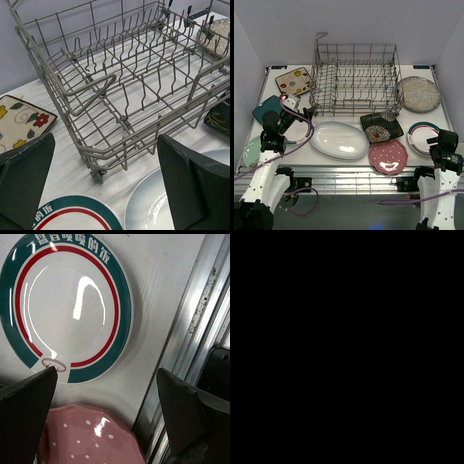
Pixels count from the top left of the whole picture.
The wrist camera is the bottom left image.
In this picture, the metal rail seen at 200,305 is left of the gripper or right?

Right

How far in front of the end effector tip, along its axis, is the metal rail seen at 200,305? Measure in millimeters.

96 millimeters

